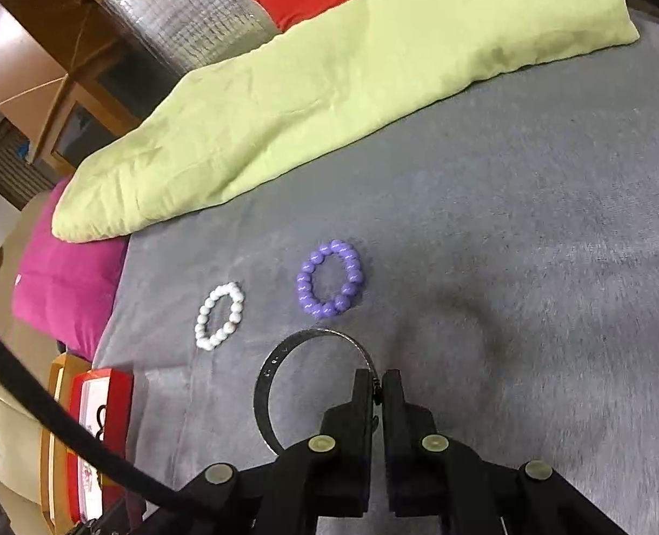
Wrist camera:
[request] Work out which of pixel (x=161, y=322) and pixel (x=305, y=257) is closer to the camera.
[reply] Pixel (x=305, y=257) is nearer the lens.
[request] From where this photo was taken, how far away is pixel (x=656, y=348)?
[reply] It's 0.091 meters away.
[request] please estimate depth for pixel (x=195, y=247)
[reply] Depth: 0.390 meters.
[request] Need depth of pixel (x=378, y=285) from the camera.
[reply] Looks like 0.199 meters.
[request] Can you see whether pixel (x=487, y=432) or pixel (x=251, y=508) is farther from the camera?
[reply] The farther one is pixel (x=487, y=432).
